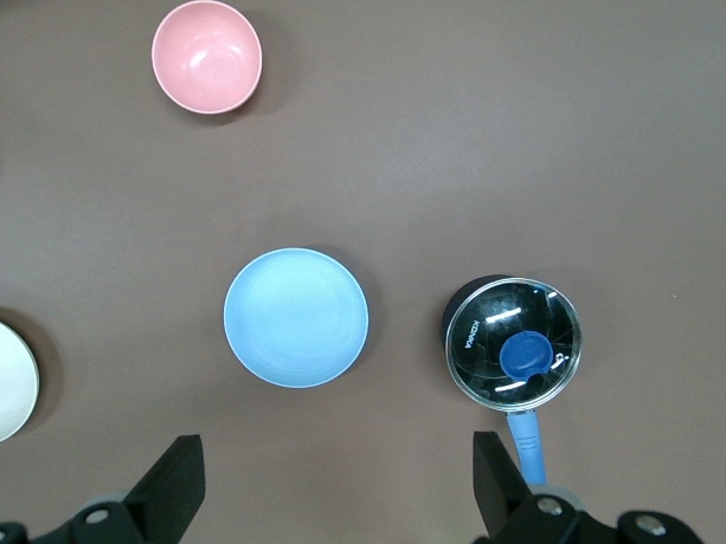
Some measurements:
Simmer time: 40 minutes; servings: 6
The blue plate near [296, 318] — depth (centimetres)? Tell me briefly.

65.9 centimetres, roughly.

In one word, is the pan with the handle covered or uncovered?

Covered

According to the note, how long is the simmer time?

40 minutes

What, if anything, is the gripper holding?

The gripper does not appear to be holding anything.

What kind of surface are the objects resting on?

They are resting on a plain, smooth grey-brown surface.

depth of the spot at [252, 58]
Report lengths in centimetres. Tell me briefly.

Roughly 58.6 centimetres.

